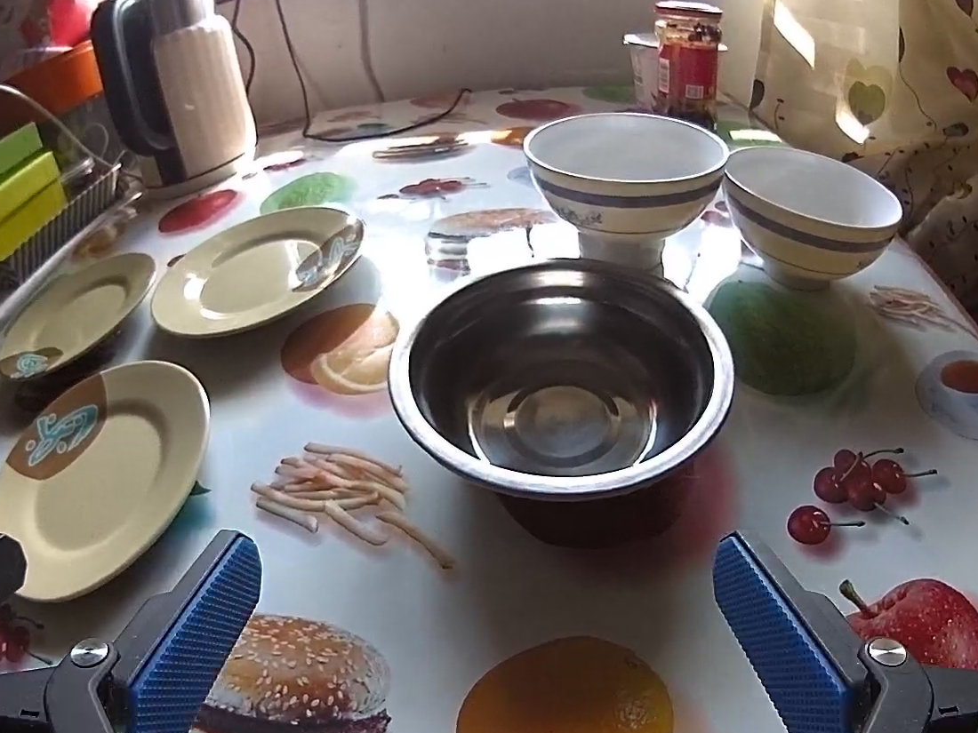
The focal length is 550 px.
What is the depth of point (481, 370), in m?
0.23
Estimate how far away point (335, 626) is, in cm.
16.6
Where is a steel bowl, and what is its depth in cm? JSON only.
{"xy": [570, 376], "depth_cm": 23.9}
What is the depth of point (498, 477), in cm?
16.1
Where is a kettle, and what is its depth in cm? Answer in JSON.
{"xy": [164, 47], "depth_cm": 39.4}
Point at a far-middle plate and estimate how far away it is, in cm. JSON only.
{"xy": [263, 267], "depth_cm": 33.2}
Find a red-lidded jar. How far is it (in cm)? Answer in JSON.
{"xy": [688, 27], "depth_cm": 39.3}
